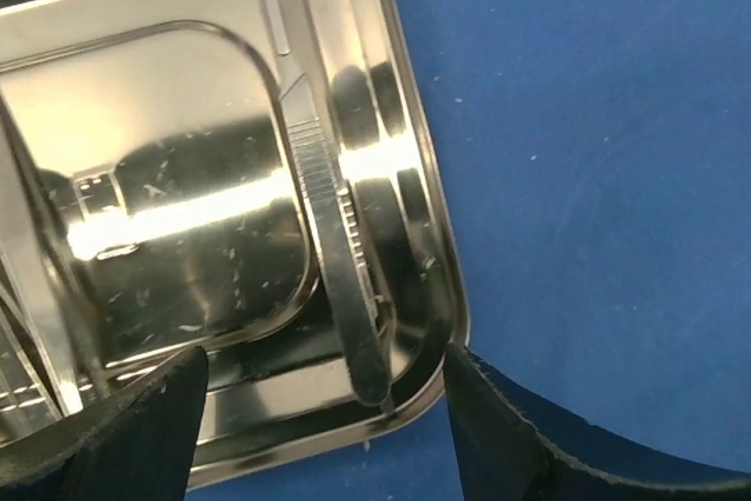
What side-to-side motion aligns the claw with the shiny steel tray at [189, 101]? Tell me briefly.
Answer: From here, 3.8 centimeters left.
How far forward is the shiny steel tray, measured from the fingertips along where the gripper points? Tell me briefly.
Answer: 5.4 centimeters in the pointing direction.
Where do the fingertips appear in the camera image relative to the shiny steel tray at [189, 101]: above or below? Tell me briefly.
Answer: The fingertips appear below the shiny steel tray at [189, 101] in the camera image.
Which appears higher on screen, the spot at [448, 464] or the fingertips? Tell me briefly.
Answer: The fingertips are higher in the picture.
